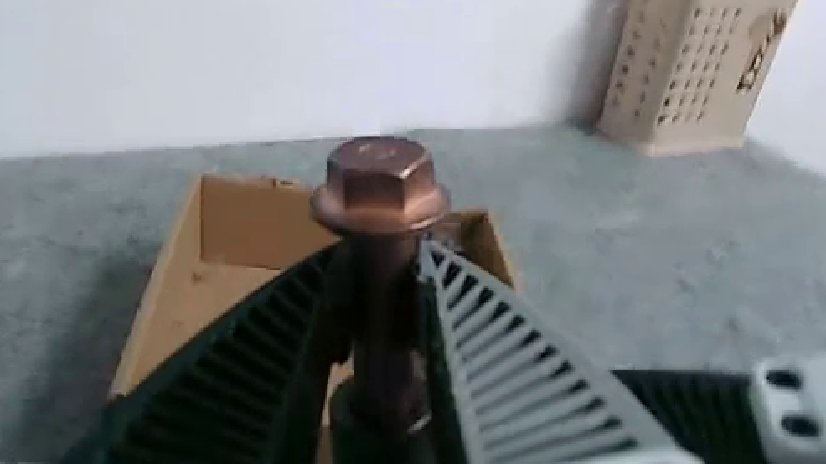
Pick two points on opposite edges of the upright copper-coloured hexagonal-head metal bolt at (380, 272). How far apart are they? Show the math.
Real span ≈ 4.6 cm
Endpoints: (380, 138), (380, 427)
Span in pixels = 427 - 138 = 289 px
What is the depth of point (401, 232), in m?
0.107
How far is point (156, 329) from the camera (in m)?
0.281
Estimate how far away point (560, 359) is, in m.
0.091
